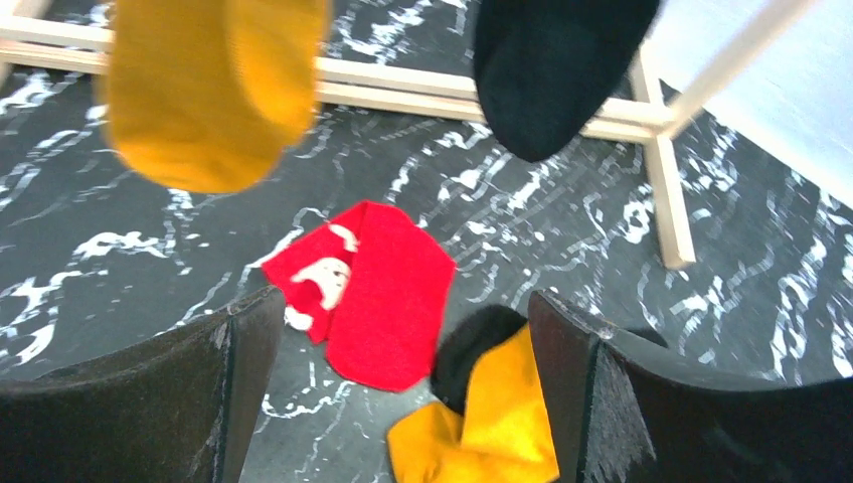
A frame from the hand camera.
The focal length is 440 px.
Scanning the photo from its right edge to its left, does the centre come after or before the wooden rack @ x=644, y=121?
A) after B) before
A
If this image were rotated 180 degrees, which side of the gripper would the mustard sock @ x=493, y=447 be on, right or left?
A) left B) right
A
If this photo were printed mirror-reversed across a two-page spread, which page would the wooden rack @ x=644, y=121 be on, right or left?
A) right B) left
B
Which of the mustard sock @ x=493, y=447 or the red sock @ x=386, y=327 leaves more empty space between itself and the top of the image?
A) the red sock B) the mustard sock
B
